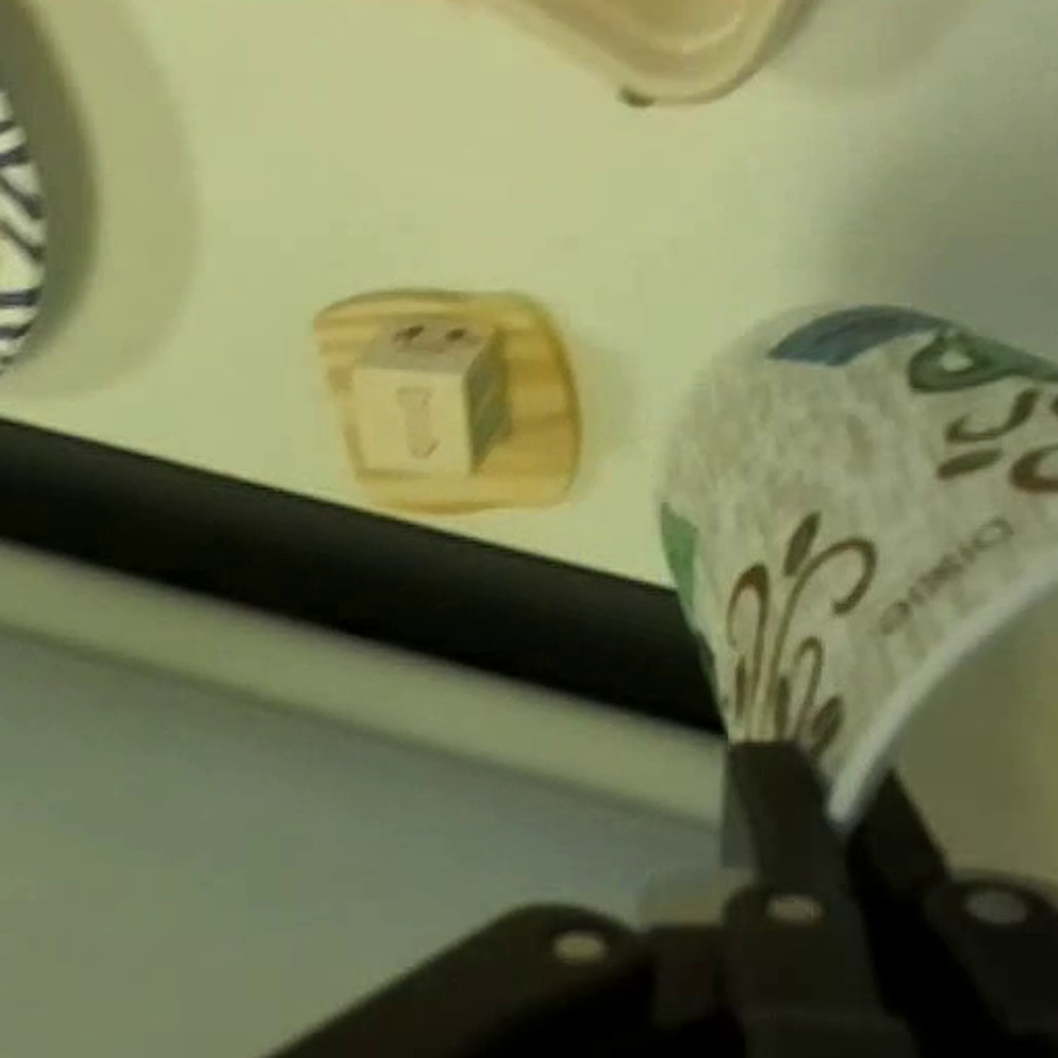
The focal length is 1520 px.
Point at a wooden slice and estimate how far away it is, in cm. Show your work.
Position in the image: (536, 424)
Edges: (439, 292), (461, 515)
Size in the image = sqrt((461 - 439)**2 + (515 - 292)**2) = 224 px
Physical size ~ 6.2 cm
Distance from the camera = focal length * physical size / size in the image = 1520 * 6.2 / 224 = 42.1 cm
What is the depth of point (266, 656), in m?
0.52
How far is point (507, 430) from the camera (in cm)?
41.4
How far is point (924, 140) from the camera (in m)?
0.34
